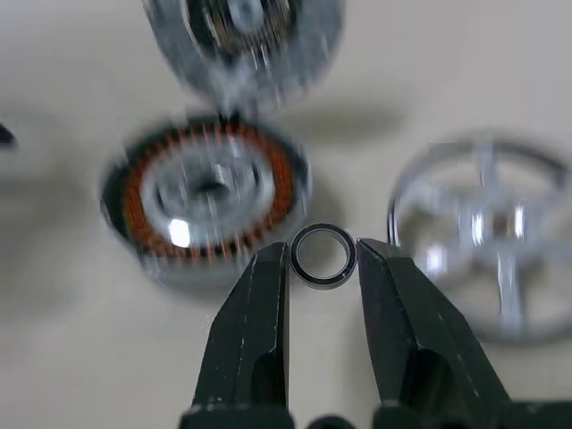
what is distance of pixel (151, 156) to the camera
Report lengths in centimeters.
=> Pixel (151, 156) sits about 16.6 cm away.
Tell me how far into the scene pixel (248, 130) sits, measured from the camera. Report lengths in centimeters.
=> Estimated at 17.5 cm.
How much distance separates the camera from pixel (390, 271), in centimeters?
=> Depth: 7.7 cm.
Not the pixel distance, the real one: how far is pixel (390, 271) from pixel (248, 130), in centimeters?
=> About 11.9 cm apart.
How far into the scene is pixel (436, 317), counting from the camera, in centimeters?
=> Roughly 6.6 cm.
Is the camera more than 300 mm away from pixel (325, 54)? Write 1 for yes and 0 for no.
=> 0
